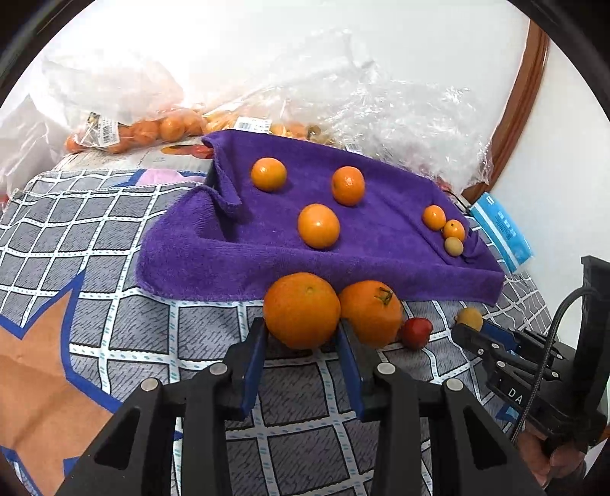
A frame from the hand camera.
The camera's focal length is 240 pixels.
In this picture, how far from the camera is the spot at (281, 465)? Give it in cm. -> 8 cm.
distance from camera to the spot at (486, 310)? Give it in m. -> 0.20 m.
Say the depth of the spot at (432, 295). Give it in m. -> 0.18 m.
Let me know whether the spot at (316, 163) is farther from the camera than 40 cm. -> No.
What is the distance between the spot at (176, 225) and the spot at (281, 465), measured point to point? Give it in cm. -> 14 cm.
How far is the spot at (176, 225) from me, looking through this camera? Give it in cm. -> 12 cm.
